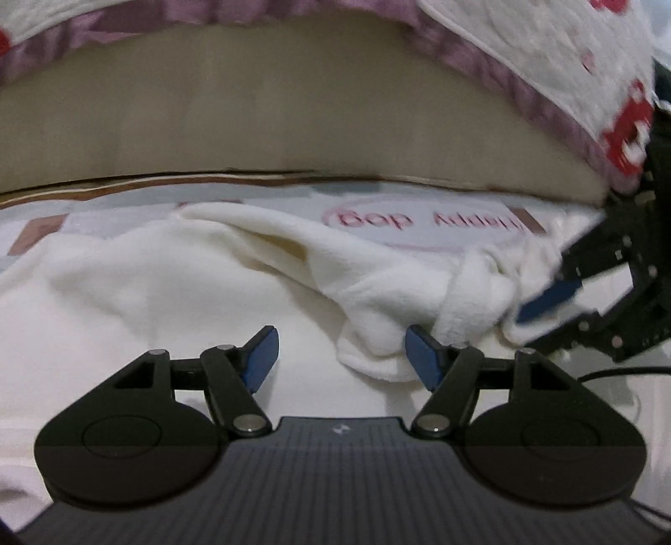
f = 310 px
Tell me the distance from the viewpoint to the spot at pixel 237,47. -> The range from the camera to the spot at pixel 237,47 is 9.2in.
What depth would a depth sensor at the camera report for the spot at pixel 384,204? -> Relative to the camera, the spot at pixel 384,204 sits at a depth of 14.6in.
camera to the spot at pixel 427,51 distance pls -> From the lens, the spot at pixel 427,51 is about 10.9in away.
How far back from the spot at pixel 384,45 is the spot at pixel 329,124 along the optical axis? -> The additional distance from the camera to the spot at pixel 329,124, beyond the spot at pixel 384,45, is 2.3in.
please estimate depth for the spot at pixel 294,127 -> The camera sees the spot at pixel 294,127 at a depth of 12.6in.
What distance separates the spot at pixel 427,51 from the spot at pixel 294,127? -> The straight-line distance between the spot at pixel 427,51 and the spot at pixel 294,127 is 6.9in.
how far away is the spot at pixel 329,124 from the spot at pixel 174,184 -> The distance of the spot at pixel 174,184 from the spot at pixel 329,124 is about 7.6in.
So how far away from us is the spot at pixel 174,184 in this picture? -> Relative to the camera, the spot at pixel 174,184 sits at a depth of 12.6in.
